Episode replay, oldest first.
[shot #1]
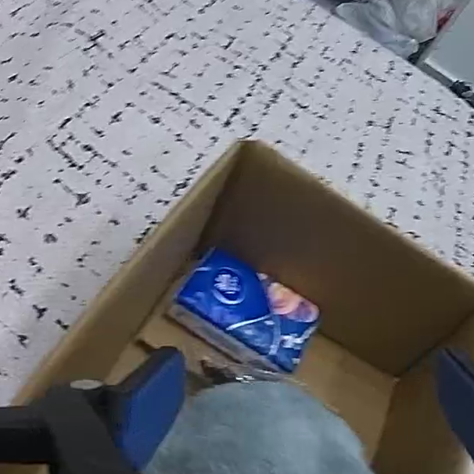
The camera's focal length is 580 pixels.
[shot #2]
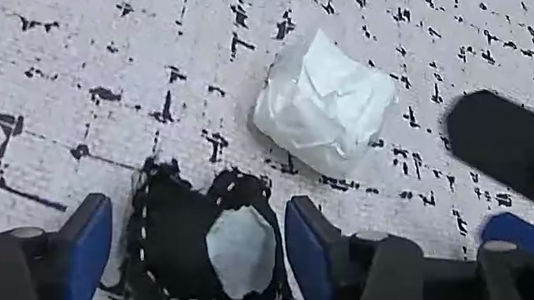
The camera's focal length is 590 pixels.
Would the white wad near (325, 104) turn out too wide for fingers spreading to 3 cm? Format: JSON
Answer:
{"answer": true}
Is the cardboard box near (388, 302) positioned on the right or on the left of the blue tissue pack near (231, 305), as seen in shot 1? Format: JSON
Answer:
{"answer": "right"}
